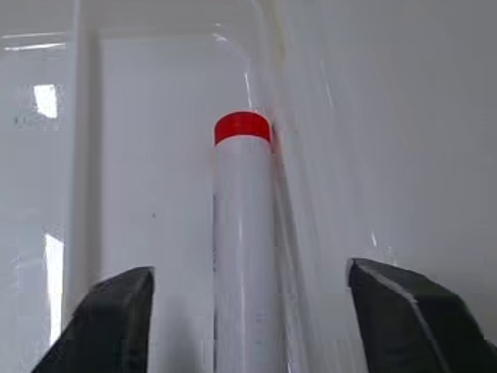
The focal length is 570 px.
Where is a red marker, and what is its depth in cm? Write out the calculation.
Pixel: (249, 253)
Edge pixels: (215, 341), (281, 341)
Size in the image = 281 − 215 = 66 px
Actual size ≈ 1.2 cm
Distance from the camera = focal length × actual size ÷ size in the image = 570 × 1.2 ÷ 66 = 10.4 cm
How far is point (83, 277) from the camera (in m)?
0.128
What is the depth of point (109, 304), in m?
0.082
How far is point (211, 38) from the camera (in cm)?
16.1
